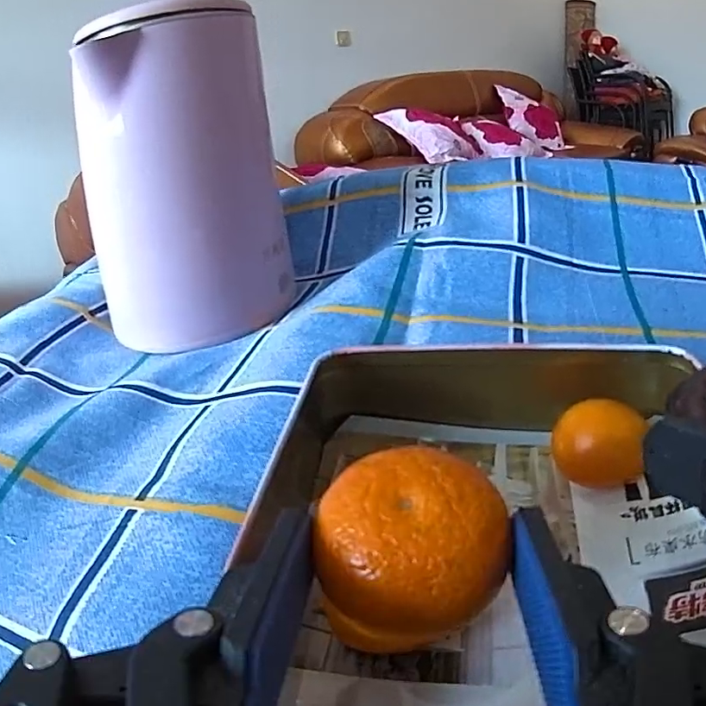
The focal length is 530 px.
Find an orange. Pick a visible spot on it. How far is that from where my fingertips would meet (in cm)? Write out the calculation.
Where the fingertips would meet: at (409, 525), depth ≈ 13.1 cm
Orange: at (413, 528), depth ≈ 10.4 cm
Ahead = object depth - fingertip depth = 10.4 - 13.1 = -2.7 cm
Right of the fingertips ≈ 0.1 cm
Down from the fingertips ≈ -0.6 cm
Straight-line distance = sqrt(ahead^2 + right^2 + down^2) = sqrt((-2.7)^2 + 0.1^2 + (-0.6)^2) = 2.8 cm
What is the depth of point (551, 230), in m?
0.359
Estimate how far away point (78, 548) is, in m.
0.176
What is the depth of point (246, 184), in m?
0.291
